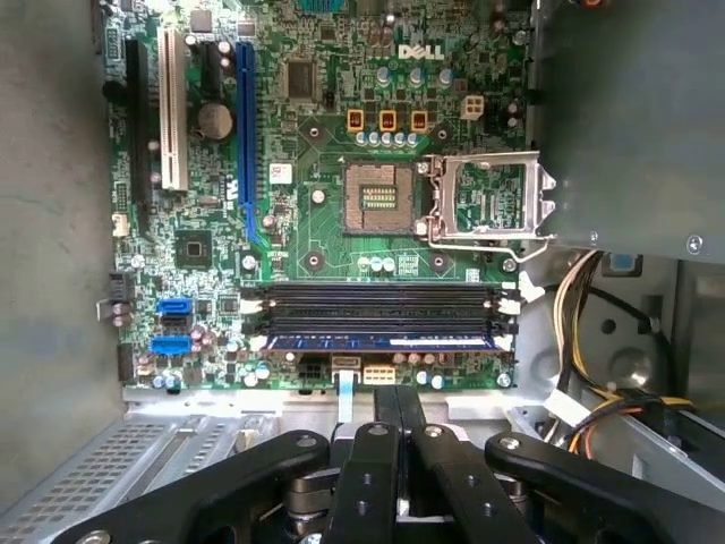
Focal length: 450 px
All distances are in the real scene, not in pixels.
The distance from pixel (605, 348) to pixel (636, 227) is 6 inches.
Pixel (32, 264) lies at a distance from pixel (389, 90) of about 8 inches.
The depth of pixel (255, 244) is 11 inches.
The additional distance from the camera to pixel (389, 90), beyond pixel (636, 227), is 3 inches.
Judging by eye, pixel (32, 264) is 8 inches from the camera.
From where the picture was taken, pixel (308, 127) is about 10 inches away.
